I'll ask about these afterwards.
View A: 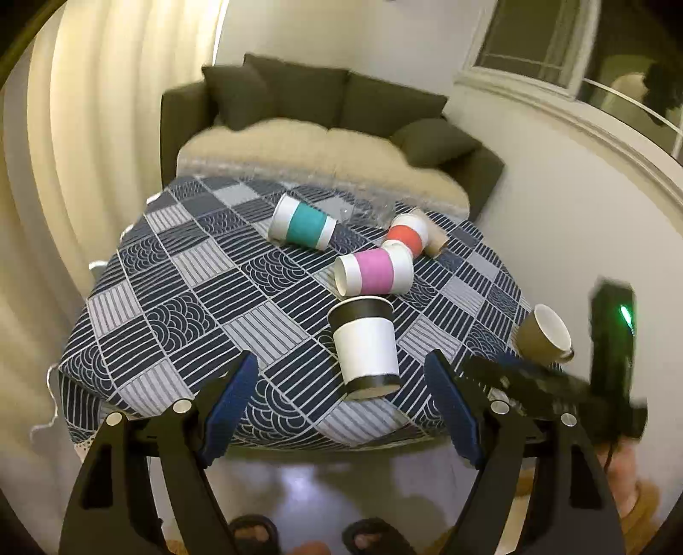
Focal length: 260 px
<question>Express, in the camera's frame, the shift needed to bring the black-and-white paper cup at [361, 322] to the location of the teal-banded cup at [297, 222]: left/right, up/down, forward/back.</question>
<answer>Left by 3.3 inches, up by 5.1 inches, forward by 4.6 inches.</answer>
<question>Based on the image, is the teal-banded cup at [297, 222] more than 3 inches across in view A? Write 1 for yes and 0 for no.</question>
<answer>0</answer>
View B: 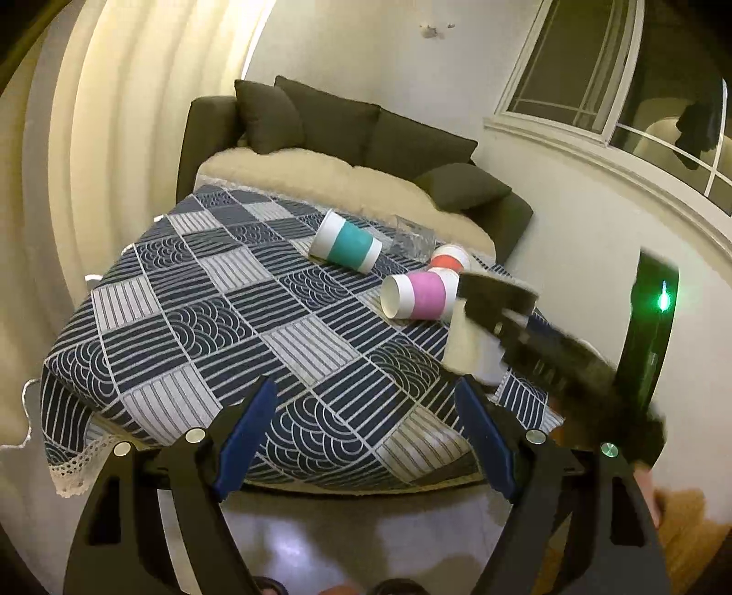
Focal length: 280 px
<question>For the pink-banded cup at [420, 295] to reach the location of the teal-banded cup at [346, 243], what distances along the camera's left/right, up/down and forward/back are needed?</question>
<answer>Left by 3.7 inches, up by 2.9 inches, forward by 1.7 inches.</answer>
